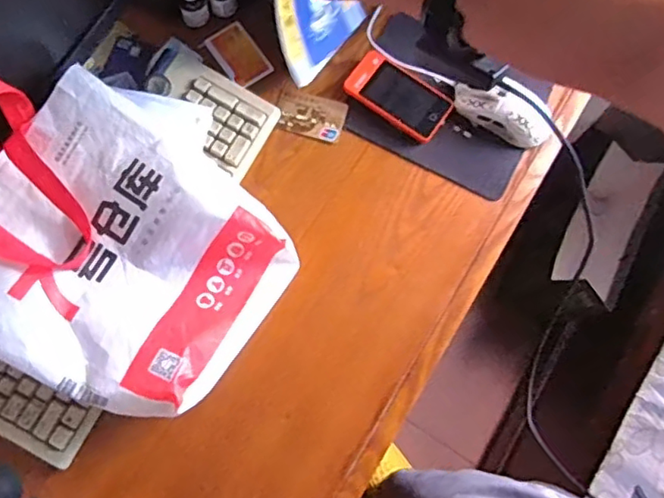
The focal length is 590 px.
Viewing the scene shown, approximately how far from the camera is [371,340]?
676 mm

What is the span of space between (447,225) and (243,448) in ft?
1.125

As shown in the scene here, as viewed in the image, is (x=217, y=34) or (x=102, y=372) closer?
(x=102, y=372)

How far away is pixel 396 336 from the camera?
2.235 feet

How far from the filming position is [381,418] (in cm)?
65.5

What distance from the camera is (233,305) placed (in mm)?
602

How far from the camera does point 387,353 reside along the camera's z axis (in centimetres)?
67.5

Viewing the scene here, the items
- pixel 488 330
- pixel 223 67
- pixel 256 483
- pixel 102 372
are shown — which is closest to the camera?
pixel 102 372

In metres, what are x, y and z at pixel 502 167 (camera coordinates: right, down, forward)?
(0.202, -0.101, 0.733)

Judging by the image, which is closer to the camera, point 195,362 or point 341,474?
point 195,362

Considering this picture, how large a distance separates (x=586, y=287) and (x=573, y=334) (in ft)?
0.357

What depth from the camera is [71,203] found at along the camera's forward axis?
0.571 meters

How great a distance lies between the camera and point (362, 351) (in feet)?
2.204

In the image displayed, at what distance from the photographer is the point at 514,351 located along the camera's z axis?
1372 mm

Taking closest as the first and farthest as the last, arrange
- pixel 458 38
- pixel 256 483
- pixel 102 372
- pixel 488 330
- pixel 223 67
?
1. pixel 458 38
2. pixel 102 372
3. pixel 256 483
4. pixel 223 67
5. pixel 488 330

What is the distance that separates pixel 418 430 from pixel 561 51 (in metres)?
1.168

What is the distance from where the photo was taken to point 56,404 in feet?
1.968

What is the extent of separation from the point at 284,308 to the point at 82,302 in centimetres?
21.7

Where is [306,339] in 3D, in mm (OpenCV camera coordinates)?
(-31, 101, 663)

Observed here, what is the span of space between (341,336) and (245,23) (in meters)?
0.415

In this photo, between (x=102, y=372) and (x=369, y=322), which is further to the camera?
(x=369, y=322)

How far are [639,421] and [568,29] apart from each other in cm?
75.2

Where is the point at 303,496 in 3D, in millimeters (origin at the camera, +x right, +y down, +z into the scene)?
(-33, 261, 638)
